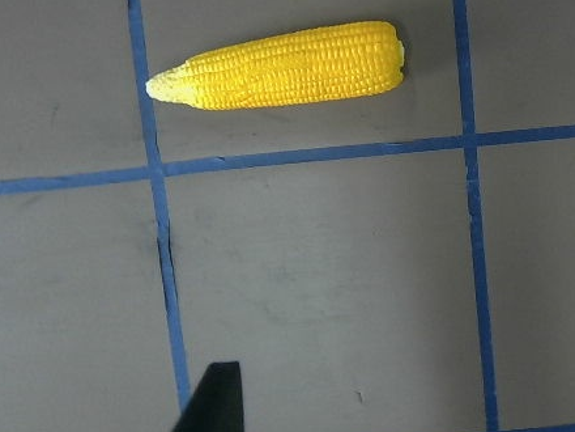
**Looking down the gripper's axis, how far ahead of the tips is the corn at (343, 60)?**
Approx. 25.7 centimetres.

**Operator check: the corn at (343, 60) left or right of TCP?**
Left.

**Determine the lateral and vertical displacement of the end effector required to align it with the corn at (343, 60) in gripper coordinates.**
Left 3.4 centimetres, up 9.4 centimetres.

